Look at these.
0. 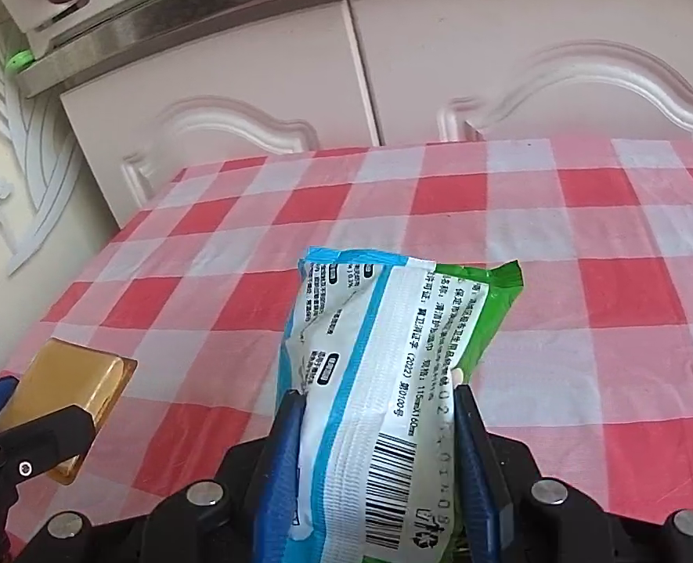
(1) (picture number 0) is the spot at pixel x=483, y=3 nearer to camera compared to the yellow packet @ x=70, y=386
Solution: No
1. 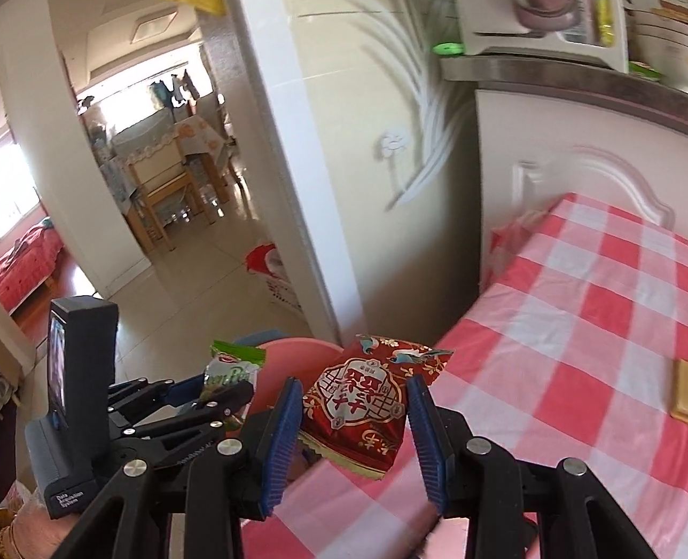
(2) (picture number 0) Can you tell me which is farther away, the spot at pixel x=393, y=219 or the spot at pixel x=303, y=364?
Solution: The spot at pixel x=393, y=219
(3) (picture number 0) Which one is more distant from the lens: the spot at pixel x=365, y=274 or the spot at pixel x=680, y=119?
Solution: The spot at pixel x=680, y=119
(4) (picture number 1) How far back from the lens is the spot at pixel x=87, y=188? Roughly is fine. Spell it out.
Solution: One hundred fifty-two centimetres
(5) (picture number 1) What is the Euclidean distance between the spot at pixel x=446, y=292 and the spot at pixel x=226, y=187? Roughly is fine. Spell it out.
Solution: Two hundred thirty-three centimetres
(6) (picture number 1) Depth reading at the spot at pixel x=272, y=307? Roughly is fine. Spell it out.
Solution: One hundred thirty-two centimetres
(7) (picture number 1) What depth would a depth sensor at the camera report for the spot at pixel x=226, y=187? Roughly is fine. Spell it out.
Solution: Two hundred fifty-six centimetres
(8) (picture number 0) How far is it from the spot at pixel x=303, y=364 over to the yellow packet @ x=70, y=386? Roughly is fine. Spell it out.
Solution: Twelve centimetres
